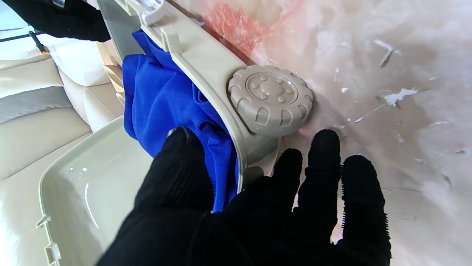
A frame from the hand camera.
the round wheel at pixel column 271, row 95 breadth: 5.2 cm
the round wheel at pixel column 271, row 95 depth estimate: 12.3 cm
